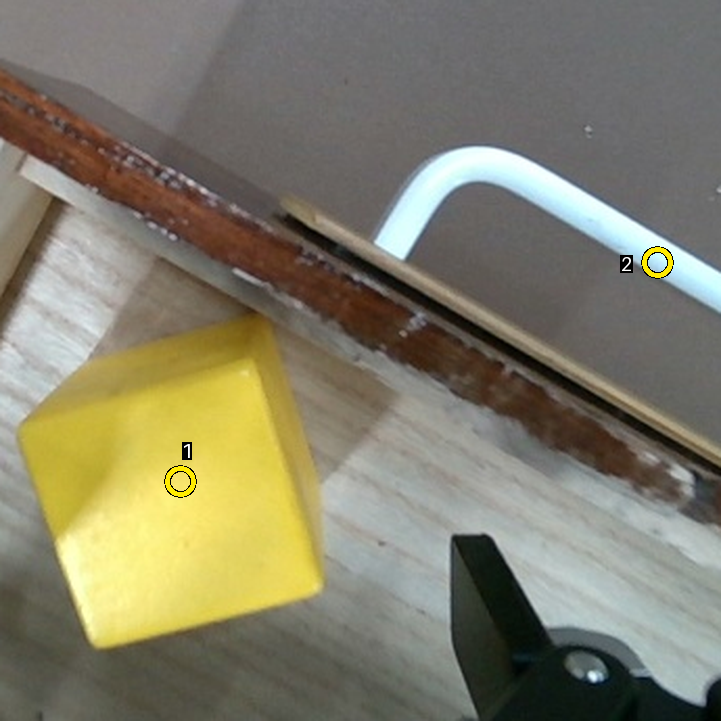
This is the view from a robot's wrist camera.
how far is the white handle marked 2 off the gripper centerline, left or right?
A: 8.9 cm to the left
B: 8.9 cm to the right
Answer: B
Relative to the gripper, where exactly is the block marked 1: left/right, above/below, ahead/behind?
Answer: 0.5 cm to the left, then 2.0 cm up, then 1.2 cm back
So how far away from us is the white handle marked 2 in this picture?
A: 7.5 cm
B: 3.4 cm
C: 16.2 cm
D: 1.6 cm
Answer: C
